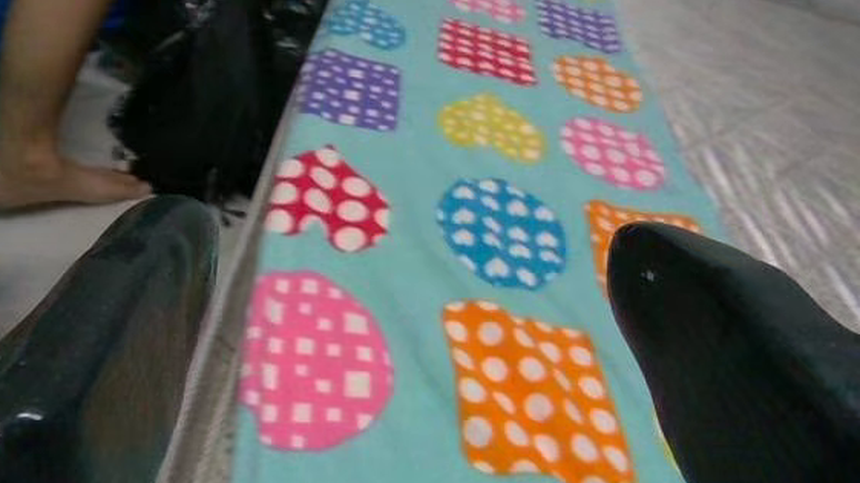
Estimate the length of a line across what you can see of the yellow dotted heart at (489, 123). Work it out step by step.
Actual span ≈ 11.9 cm
Edge pixels: (442, 111), (543, 137)
Span in pixels = √((543 - 442)² + (137 - 111)²) = 104 px
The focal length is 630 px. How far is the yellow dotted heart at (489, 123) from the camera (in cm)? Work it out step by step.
Distance from the camera = focal length · actual span / span in pixels = 630 · 11.9 / 104 = 72.1 cm
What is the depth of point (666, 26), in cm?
107.2
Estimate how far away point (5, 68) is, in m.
0.853
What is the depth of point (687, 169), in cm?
74.1
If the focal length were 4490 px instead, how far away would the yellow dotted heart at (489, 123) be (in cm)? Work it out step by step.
Distance from the camera = focal length · actual span / span in pixels = 4490 · 11.9 / 104 = 513.8 cm
